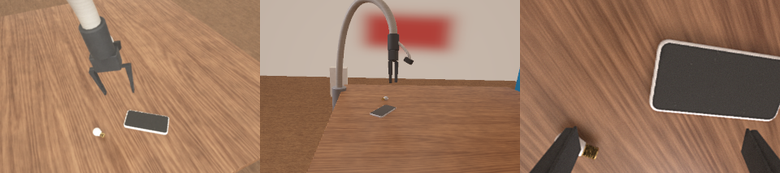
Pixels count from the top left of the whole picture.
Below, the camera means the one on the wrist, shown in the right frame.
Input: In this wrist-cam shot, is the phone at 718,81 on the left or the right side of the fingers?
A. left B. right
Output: B. right
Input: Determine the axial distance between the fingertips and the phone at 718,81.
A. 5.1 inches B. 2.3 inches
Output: A. 5.1 inches
